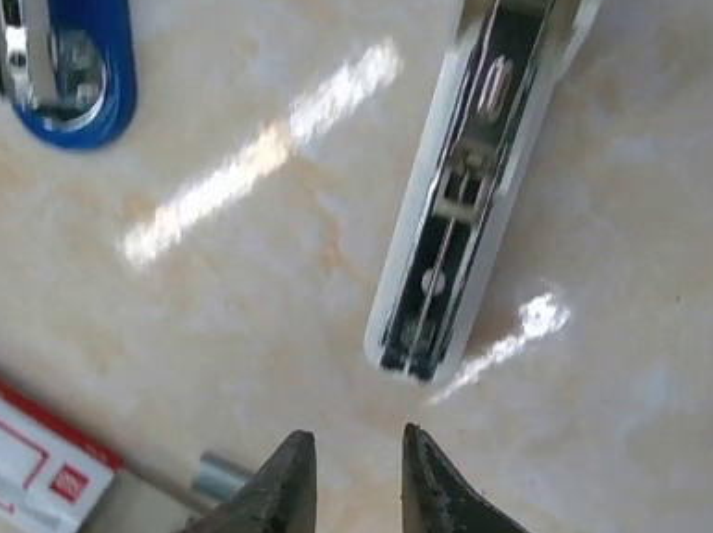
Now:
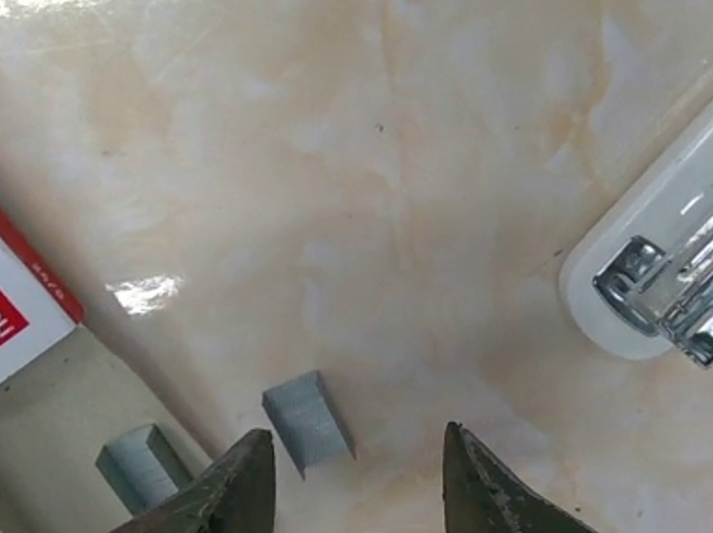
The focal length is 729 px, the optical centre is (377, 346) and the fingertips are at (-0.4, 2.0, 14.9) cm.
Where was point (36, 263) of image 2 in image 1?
[88, 444]
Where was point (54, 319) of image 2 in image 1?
[102, 472]
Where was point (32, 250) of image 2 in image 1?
[86, 438]
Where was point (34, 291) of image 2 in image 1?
[86, 461]
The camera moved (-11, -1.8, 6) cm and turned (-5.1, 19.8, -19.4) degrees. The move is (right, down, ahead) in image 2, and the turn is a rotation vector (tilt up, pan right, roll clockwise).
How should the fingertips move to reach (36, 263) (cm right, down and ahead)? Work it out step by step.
Match in image 1: (88, 444)
Lens distortion: small
Without the rotation = (88, 444) rotated by (5.1, -19.8, 19.4) degrees = (-270, 220)
Parallax in x = -270 - 36 = -306 px
Pixels from centre = -270 - 377 = -647 px
Depth = (focal length × move right - pixels from centre × move ahead) / parallax = (729 × (-11) - (-647) × 6) / (-306) = (-8019 - (-3882)) / (-306) = -4137 / (-306) = 13.5 cm
Right of the camera = (x - centre x) × depth / focal length = (36 - 377) × 13.5 / 729 = -6.3 cm
Down from the camera = (y - centre y) × depth / focal length = (263 - 346) × 13.5 / 729 = -1.5 cm
From the fingertips = (right, down, depth) - fingertips = (-6.3, -1.5, 13.5) - (-0.4, 2.0, 14.9) = (-5.9, -3.5, -1.4) cm
Between the fingers? no
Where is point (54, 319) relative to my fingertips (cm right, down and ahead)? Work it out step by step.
Match in image 1: (102, 472)
Lens distortion: small
Without the rotation = (102, 472) rotated by (5.1, -19.8, 19.4) degrees = (-260, 259)
Parallax in x = -260 - 54 = -314 px
Pixels from centre = -260 - 377 = -637 px
Depth = (focal length × move right - pixels from centre × move ahead) / parallax = (729 × (-11) - (-637) × 6) / (-314) = (-8019 - (-3822)) / (-314) = -4197 / (-314) = 13.4 cm
Right of the camera = (x - centre x) × depth / focal length = (54 - 377) × 13.4 / 729 = -5.9 cm
Down from the camera = (y - centre y) × depth / focal length = (319 - 346) × 13.4 / 729 = -0.5 cm
From the fingertips = (right, down, depth) - fingertips = (-5.9, -0.5, 13.4) - (-0.4, 2.0, 14.9) = (-5.5, -2.5, -1.5) cm
Between the fingers? no
